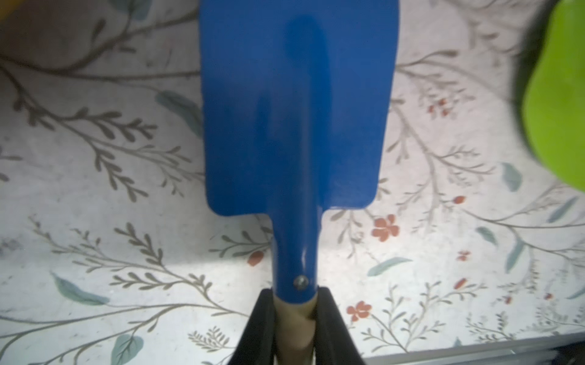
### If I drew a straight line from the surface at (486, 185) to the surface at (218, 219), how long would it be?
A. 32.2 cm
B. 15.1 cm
B. 15.1 cm

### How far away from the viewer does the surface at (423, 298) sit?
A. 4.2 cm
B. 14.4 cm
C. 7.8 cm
B. 14.4 cm

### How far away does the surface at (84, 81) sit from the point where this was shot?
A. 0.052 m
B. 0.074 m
B. 0.074 m

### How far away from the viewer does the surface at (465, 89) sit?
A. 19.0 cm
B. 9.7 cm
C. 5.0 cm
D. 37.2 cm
B. 9.7 cm

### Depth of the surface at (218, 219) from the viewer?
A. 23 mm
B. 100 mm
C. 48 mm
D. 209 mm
B. 100 mm

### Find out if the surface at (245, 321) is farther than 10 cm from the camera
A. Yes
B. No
A. Yes

